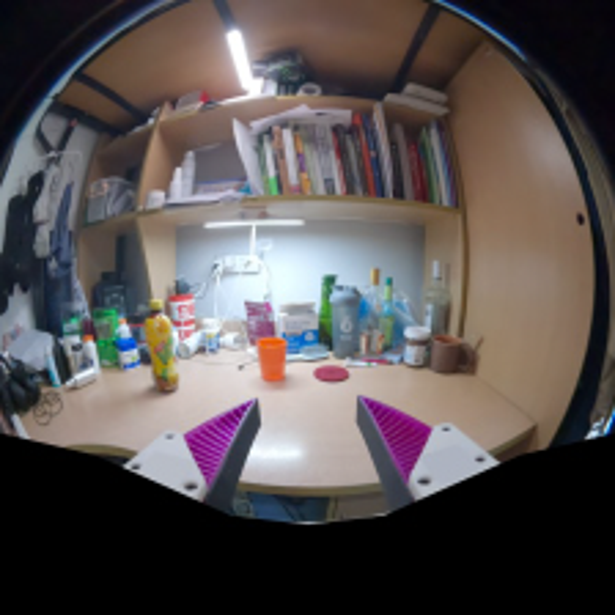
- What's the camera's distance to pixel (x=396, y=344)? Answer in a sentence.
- Looking through the camera, pixel (x=396, y=344) is about 31.8 in away.
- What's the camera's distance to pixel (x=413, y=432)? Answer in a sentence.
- Looking through the camera, pixel (x=413, y=432) is about 3.8 in away.
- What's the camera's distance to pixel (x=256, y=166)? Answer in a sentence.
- Looking through the camera, pixel (x=256, y=166) is about 24.4 in away.
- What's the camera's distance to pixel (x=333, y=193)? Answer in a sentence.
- Looking through the camera, pixel (x=333, y=193) is about 24.6 in away.
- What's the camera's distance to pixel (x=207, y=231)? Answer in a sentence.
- Looking through the camera, pixel (x=207, y=231) is about 37.0 in away.
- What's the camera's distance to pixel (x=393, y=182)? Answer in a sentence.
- Looking through the camera, pixel (x=393, y=182) is about 24.7 in away.
